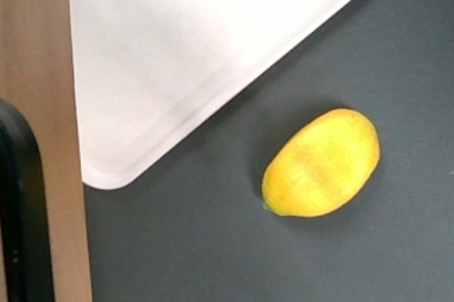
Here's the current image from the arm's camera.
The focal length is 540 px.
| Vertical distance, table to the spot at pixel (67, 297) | 0.205 m |
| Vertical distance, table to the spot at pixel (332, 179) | 0.039 m |
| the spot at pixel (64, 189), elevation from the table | 0.196 m |
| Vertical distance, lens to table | 0.380 m |
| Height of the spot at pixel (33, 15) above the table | 0.201 m |
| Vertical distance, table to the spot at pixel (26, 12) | 0.205 m |
